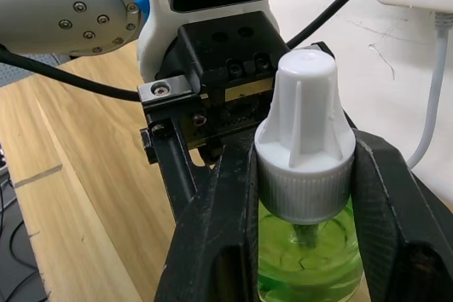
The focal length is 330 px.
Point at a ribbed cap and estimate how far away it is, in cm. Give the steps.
Position in the image: (304, 126)
Edge pixels: (296, 49), (312, 224)
Apparent span = sqrt((312 - 296)**2 + (224 - 49)**2) = 176 px
Actual span ~ 4.3 cm
Depth = focal length * actual span / apparent span = 330 * 4.3 / 176 = 8.1 cm
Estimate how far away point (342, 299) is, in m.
0.10
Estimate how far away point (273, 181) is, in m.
0.08
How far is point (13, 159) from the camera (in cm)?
38.8
